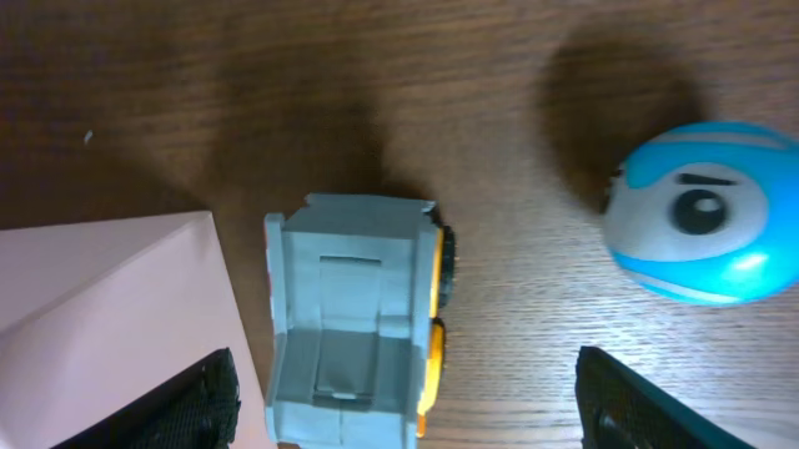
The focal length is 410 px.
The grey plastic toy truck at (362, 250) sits 1.3 in from the gripper's fingertips.
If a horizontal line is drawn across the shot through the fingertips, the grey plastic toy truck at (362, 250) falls above it.
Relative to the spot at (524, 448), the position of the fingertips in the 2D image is higher.
